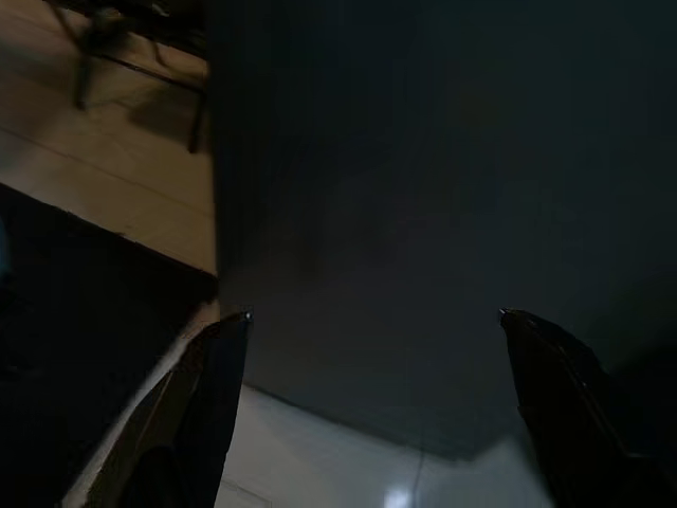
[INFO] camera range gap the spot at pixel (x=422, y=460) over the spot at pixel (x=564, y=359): 78.7 cm
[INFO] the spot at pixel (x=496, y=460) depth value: 82.5 cm
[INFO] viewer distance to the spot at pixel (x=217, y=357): 9.0 cm
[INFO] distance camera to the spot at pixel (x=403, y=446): 88.7 cm
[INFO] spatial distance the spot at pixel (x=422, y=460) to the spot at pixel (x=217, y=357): 90.3 cm
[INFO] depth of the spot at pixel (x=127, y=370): 89.0 cm
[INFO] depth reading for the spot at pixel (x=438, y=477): 85.9 cm
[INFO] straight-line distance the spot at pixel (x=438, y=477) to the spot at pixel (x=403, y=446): 8.8 cm
